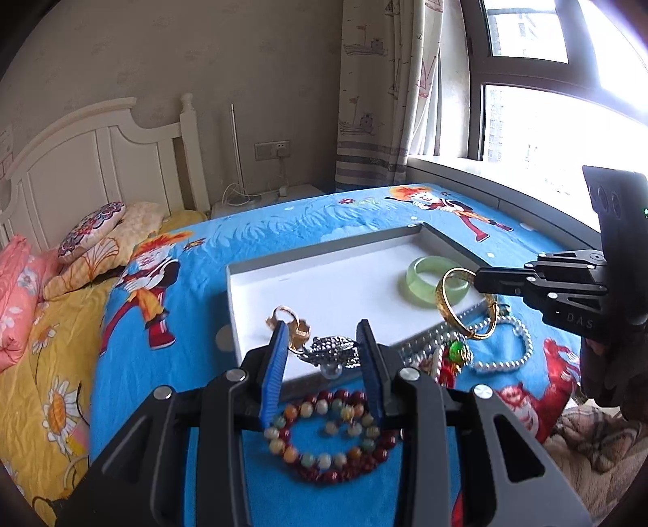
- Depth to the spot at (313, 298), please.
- 27.1 centimeters.
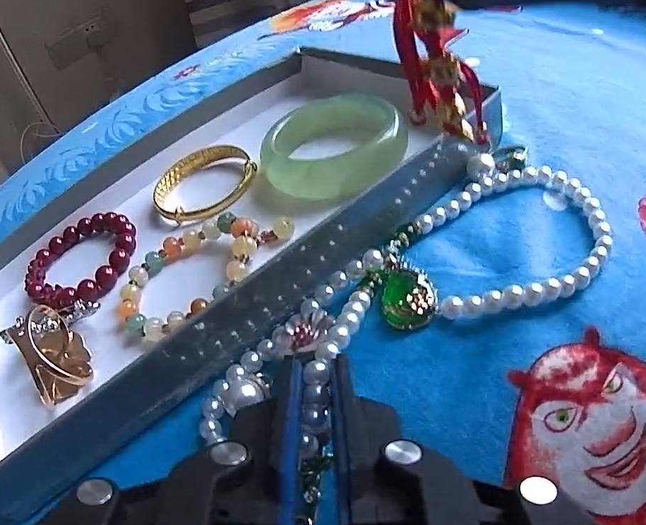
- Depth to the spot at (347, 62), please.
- 26.9 centimeters.
